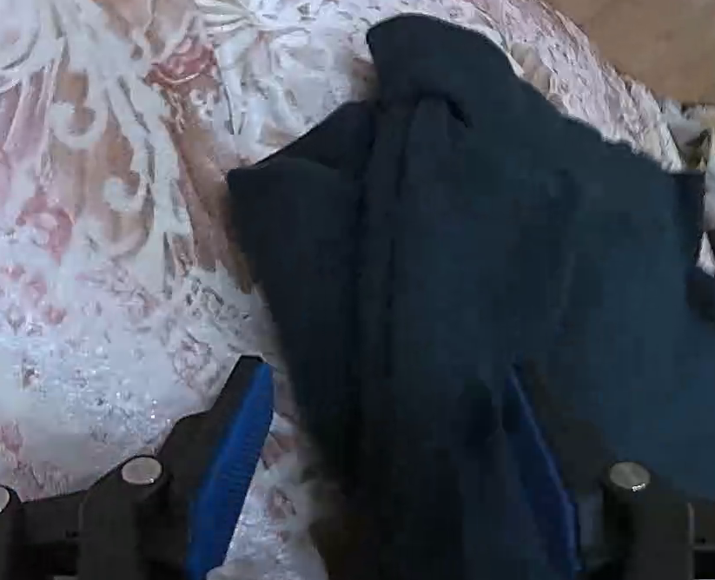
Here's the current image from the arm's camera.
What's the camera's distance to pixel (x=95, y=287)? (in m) 0.120 m
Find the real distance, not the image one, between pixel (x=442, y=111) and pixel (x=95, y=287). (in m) 0.129 m
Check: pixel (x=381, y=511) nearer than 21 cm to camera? Yes
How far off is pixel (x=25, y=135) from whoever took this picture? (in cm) 11.3 cm
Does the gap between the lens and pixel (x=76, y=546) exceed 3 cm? Yes
